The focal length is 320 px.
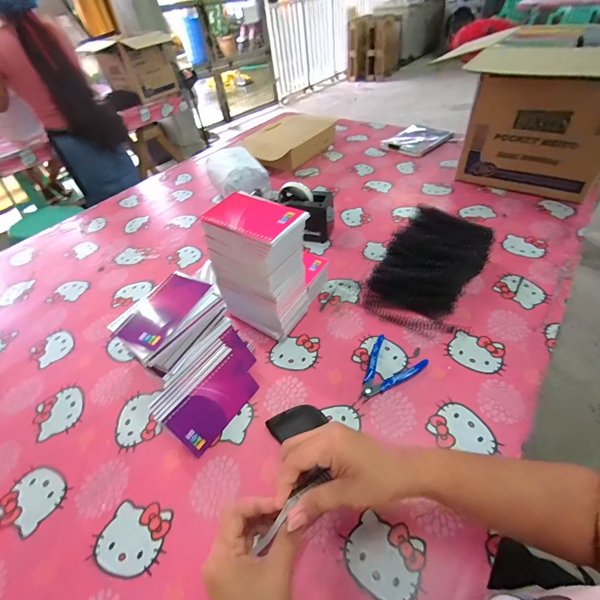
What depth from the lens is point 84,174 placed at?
156.4 centimetres

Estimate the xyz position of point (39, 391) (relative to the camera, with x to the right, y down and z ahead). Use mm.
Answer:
(-442, 155, 541)

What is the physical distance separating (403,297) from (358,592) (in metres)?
0.42

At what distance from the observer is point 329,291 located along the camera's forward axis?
637mm

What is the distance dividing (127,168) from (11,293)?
1243mm

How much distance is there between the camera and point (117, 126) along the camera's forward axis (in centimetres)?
163.5

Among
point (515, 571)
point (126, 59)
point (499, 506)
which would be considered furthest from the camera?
point (126, 59)

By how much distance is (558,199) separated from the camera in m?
0.77

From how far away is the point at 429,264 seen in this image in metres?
0.57

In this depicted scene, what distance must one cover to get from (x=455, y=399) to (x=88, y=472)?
0.53 m

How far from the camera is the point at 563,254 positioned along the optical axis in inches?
25.02

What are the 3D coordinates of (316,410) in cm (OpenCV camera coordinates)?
(2.4, 15.6, 45.0)

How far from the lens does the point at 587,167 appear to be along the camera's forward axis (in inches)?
29.10

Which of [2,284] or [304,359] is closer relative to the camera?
[304,359]

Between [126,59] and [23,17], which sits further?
[126,59]

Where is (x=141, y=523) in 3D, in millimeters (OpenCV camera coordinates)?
(-195, 274, 392)

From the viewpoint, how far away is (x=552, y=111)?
2.248 feet

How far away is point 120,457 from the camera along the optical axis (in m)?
0.45

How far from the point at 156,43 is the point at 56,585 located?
234.6 cm

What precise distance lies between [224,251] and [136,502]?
1.160 ft

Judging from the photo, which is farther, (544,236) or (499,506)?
(544,236)

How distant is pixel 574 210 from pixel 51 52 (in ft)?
6.23

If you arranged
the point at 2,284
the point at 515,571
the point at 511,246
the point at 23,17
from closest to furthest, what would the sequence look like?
the point at 515,571 < the point at 511,246 < the point at 2,284 < the point at 23,17
